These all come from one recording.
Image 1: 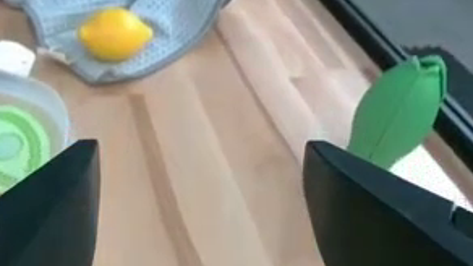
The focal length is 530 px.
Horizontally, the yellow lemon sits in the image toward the left.
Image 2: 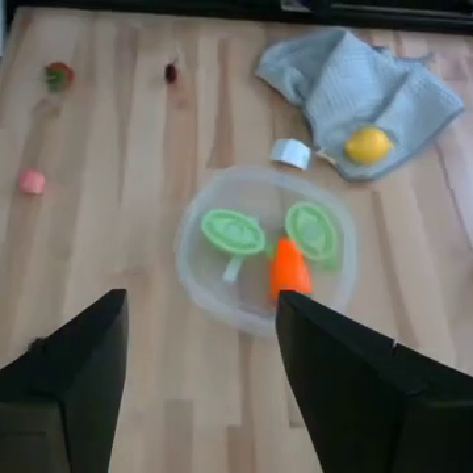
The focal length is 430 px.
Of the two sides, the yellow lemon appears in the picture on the right.
